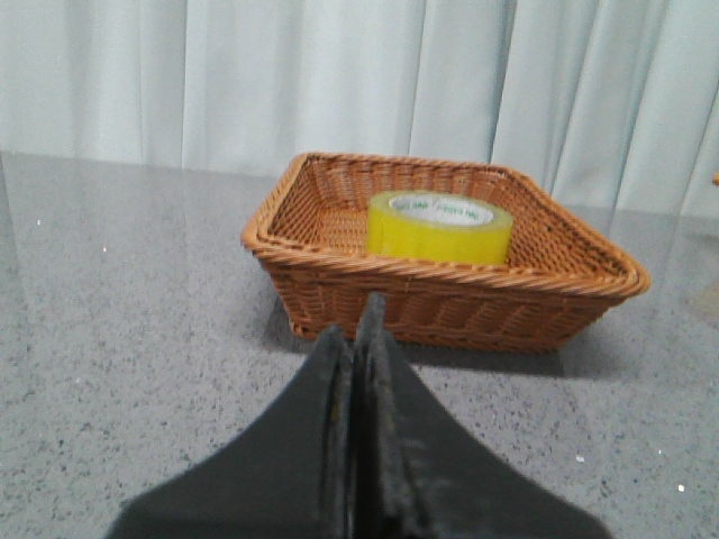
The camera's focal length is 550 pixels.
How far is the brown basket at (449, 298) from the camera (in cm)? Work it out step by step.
Real size ≈ 23.9 cm
Edges: (241, 241), (642, 266)
Size in pixels = √((642 − 241)² + (266 − 241)²) = 402 px
Distance from the camera = focal length × real size ÷ size in pixels = 550 × 23.9 ÷ 402 = 32.7 cm
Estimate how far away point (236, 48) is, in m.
0.730
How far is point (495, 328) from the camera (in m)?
0.332
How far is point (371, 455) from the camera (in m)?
0.083
